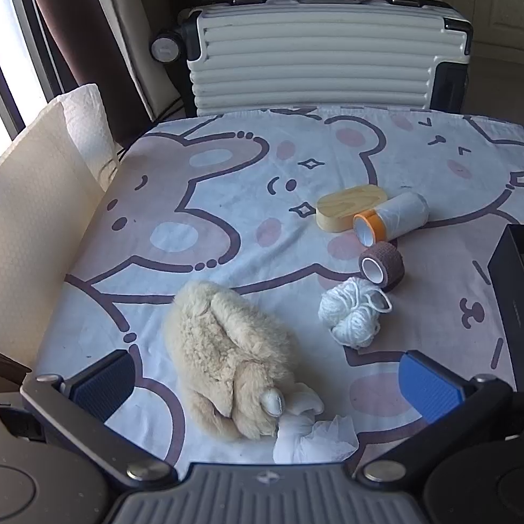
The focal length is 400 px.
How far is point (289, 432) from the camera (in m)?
0.30
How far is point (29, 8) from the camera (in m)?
0.47
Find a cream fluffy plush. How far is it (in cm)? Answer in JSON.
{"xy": [233, 356], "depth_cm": 30.1}
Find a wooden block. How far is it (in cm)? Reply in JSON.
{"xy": [334, 209], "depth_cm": 46.6}
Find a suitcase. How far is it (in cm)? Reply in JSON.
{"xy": [287, 46], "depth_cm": 57.9}
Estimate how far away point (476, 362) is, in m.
0.34
